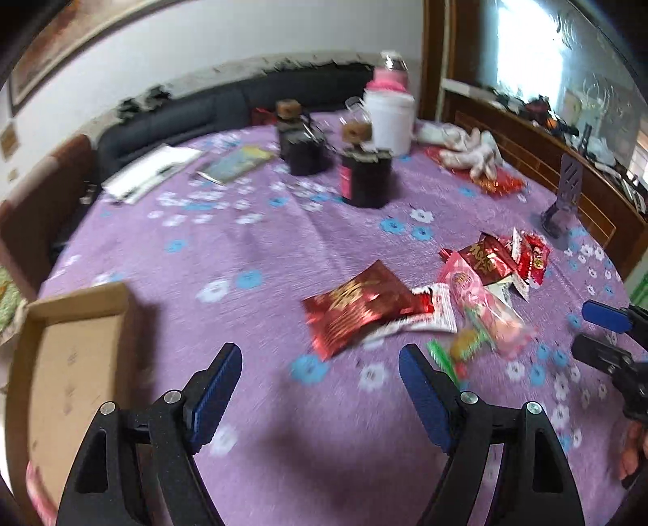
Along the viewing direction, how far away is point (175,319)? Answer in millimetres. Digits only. 179
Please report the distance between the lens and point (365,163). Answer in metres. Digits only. 0.226
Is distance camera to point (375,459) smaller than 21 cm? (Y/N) Y
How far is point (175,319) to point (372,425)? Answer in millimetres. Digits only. 169
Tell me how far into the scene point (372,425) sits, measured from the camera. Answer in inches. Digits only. 5.1
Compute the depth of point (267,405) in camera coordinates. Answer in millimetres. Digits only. 140
